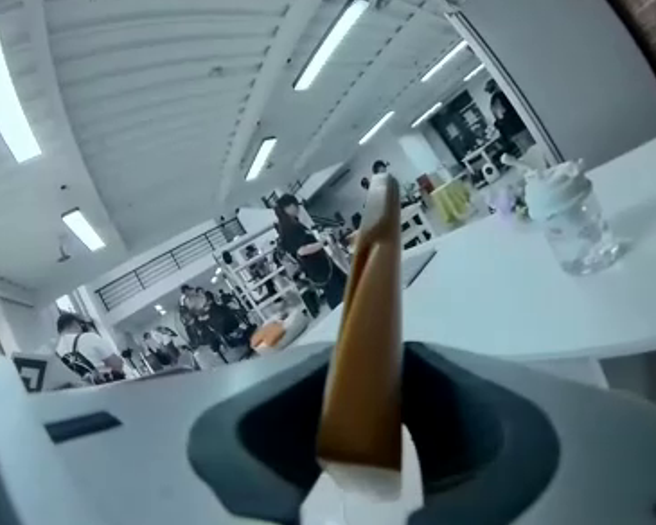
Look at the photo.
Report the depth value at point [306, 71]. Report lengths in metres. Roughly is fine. 2.4 meters.
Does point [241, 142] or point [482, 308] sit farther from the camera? Point [241, 142].
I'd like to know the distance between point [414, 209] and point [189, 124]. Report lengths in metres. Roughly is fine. 2.7 meters.
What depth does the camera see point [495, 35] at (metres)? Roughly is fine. 0.7 meters.
